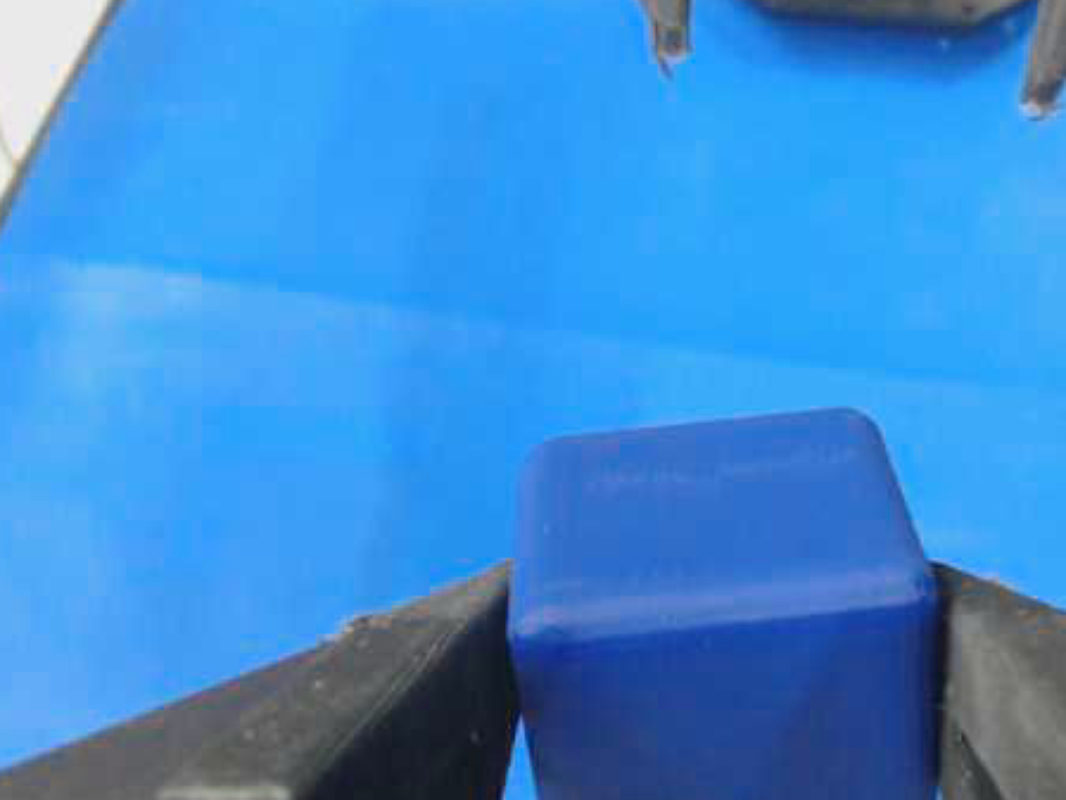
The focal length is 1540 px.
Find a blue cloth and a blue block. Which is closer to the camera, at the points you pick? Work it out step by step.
Blue cloth: at (257, 378), depth ≈ 51.5 cm
Blue block: at (722, 665), depth ≈ 13.2 cm
Depths: 13.2 < 51.5
Closer to the camera: blue block
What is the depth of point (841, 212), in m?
0.582
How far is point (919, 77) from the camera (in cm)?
62.7
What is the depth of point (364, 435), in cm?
50.6
